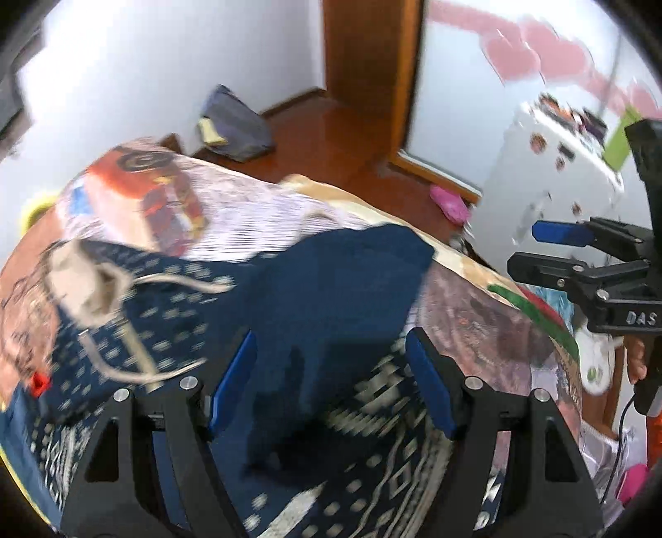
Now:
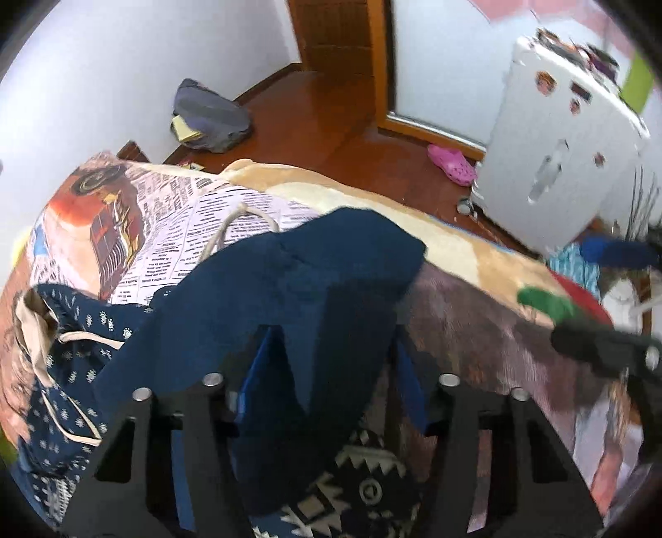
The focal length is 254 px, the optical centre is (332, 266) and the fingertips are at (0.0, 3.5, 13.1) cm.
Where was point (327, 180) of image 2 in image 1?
[364, 203]
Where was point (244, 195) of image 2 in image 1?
[312, 202]
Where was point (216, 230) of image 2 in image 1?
[296, 222]
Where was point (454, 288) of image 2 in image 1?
[449, 276]
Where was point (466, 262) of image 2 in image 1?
[456, 264]
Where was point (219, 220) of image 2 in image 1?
[297, 216]
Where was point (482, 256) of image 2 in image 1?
[467, 264]
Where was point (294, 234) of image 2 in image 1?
[362, 231]
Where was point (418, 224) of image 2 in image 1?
[429, 241]
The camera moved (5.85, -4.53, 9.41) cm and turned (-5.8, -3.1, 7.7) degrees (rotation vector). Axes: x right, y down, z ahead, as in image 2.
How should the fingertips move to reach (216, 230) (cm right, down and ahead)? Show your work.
In image 1: (296, 222)
Lens distortion: too large to triangulate
Depth ≈ 18.9 cm
Right of the camera ≈ -9.4 cm
Down from the camera ≈ -2.9 cm
From the fingertips = (right, down, depth) - fingertips = (-9.4, -2.9, 18.9) - (0.0, 3.5, 13.1) = (-9.4, -6.4, 5.8) cm
Would closing now pinch that exact spot? no
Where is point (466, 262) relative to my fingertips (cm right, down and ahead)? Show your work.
In image 1: (456, 264)
Lens distortion: large, but it has little effect on this depth
With the camera's turn undone = (456, 264) rotated by (5.8, 3.1, -7.7) degrees = (472, 220)
Parallax in y = 220 - 262 = -42 px
Pixels from centre = 220 - 266 = -46 px
Depth = (focal length · move down - pixels from centre · move ahead) / parallax = (254 · (-4.53) - (-46) · 9.41) / (-42) = (-1150.62 - (-432.86)) / (-42) = -717.76 / (-42) = 17.1 cm
Right of the camera ≈ 10.0 cm
Down from the camera ≈ -0.3 cm
From the fingertips = (right, down, depth) - fingertips = (10.0, -0.3, 17.1) - (0.0, 3.5, 13.1) = (10.0, -3.8, 4.0) cm
Would closing now pinch that exact spot? no
